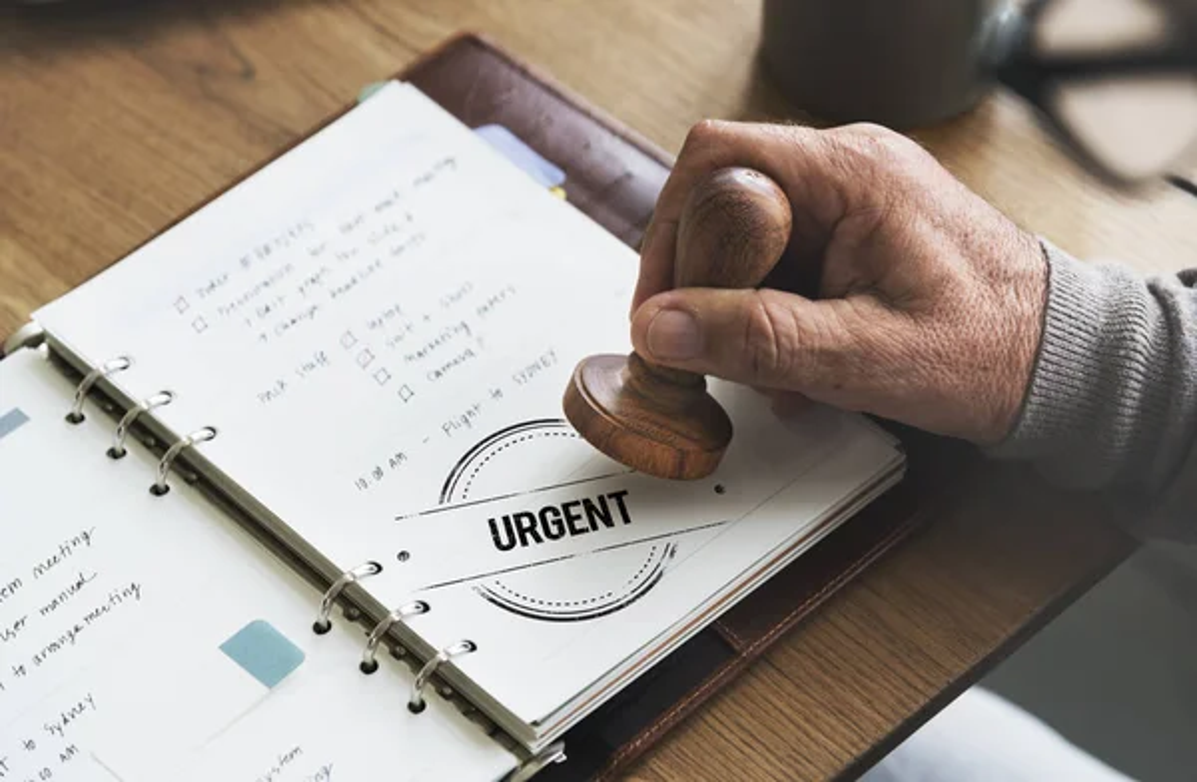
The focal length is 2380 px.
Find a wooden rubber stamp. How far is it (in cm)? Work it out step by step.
Pixel: (673, 395)
Edge pixels: (625, 463), (757, 172)
Size in the image = √((757 - 625)² + (463 - 172)²) = 320 px
Physical size ≈ 9.6 cm
Depth = focal length × physical size / size in the image = 2380 × 9.6 / 320 = 71.4 cm
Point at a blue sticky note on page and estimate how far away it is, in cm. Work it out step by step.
Pixel: (264, 653)
Edge pixels: (230, 639), (298, 667)
Size in the image = √((298 - 230)² + (667 - 639)²) = 74 px
Physical size ≈ 2.1 cm
Depth = focal length × physical size / size in the image = 2380 × 2.1 / 74 = 67.5 cm
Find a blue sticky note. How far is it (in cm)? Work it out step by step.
Pixel: (521, 154)
Edge pixels: (481, 126), (561, 184)
Size in the image = √((561 - 481)² + (184 - 126)²) = 99 px
Physical size ≈ 3.4 cm
Depth = focal length × physical size / size in the image = 2380 × 3.4 / 99 = 81.7 cm
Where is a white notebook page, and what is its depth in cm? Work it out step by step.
Pixel: (449, 395)
Edge pixels: (180, 228), (731, 581)
Size in the image = √((731 - 180)² + (581 - 228)²) = 654 px
Physical size ≈ 20.4 cm
Depth = focal length × physical size / size in the image = 2380 × 20.4 / 654 = 74.2 cm
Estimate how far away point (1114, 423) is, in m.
0.728
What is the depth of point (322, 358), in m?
0.748
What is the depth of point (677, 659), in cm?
70.3
